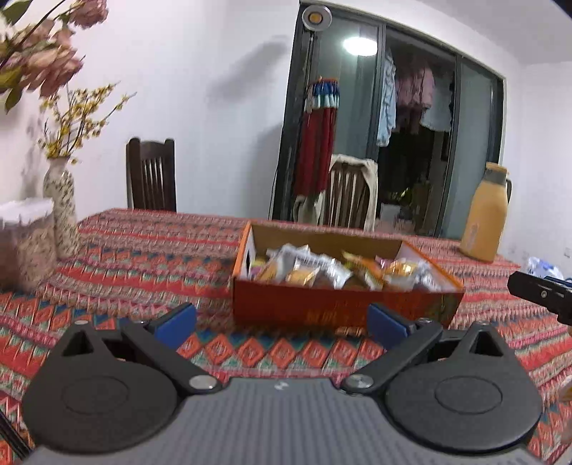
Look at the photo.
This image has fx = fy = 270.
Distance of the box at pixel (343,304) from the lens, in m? 0.306
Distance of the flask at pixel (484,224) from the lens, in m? 0.657
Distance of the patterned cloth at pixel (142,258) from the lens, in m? 0.452
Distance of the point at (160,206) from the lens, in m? 1.086
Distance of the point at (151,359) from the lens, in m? 0.067
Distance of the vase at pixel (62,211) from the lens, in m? 0.363
